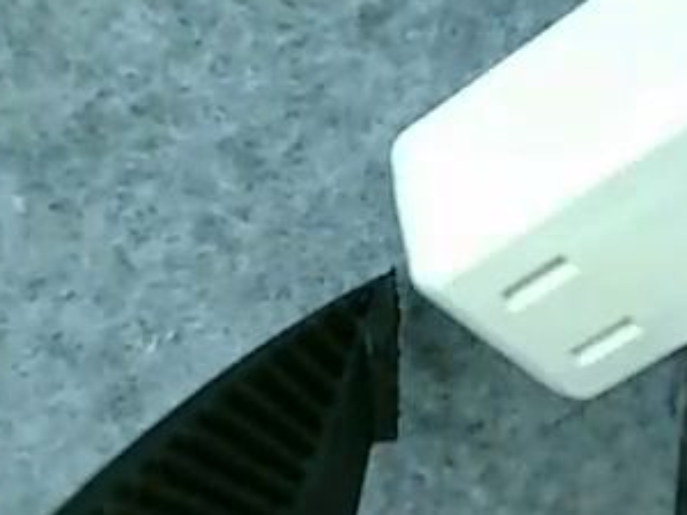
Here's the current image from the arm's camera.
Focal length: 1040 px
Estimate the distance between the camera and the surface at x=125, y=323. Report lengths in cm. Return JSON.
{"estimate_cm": 13}
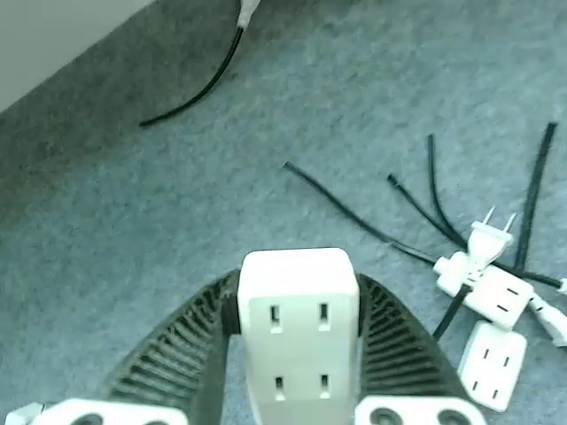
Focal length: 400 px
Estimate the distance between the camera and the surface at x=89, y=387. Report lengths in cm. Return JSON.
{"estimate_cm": 34}
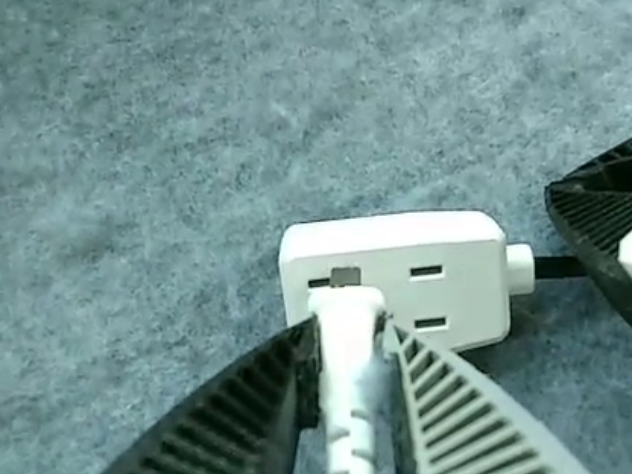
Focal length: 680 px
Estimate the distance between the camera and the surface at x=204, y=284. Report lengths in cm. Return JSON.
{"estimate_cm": 17}
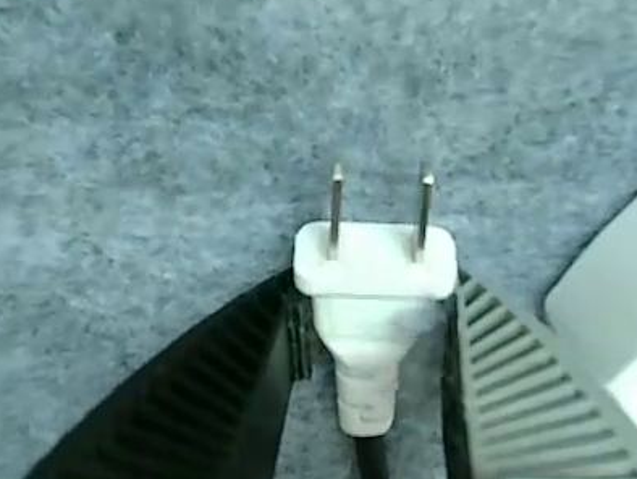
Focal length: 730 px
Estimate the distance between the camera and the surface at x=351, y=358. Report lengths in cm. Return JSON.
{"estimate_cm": 13}
